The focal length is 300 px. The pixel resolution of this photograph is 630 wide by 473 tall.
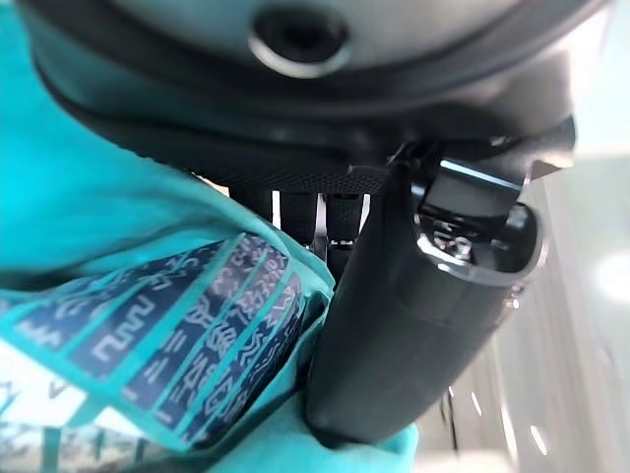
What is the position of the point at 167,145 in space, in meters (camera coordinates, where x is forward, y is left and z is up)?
(0.061, 0.033, 0.021)

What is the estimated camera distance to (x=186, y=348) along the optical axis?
0.075 m

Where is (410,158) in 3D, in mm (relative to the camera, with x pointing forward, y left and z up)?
(64, -18, 19)

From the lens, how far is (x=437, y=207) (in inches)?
2.47

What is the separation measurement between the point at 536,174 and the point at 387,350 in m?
0.049

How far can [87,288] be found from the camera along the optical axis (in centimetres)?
7.1

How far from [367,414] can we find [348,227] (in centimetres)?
8.2

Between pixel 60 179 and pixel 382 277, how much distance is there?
0.082 m

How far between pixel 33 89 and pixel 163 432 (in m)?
0.082

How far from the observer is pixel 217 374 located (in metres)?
0.077

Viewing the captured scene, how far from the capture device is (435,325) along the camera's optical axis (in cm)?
6.0

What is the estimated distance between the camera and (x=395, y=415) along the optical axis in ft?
0.246

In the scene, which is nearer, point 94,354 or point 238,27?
point 238,27

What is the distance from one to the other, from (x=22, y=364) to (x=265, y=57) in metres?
0.075

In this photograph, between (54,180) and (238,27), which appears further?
(54,180)

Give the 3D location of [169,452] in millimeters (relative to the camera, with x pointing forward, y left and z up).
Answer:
(71, 38, -49)

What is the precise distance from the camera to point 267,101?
51 millimetres

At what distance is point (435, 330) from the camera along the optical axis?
61 mm

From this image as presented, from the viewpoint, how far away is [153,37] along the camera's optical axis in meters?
0.042

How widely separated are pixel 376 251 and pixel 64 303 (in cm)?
7.0
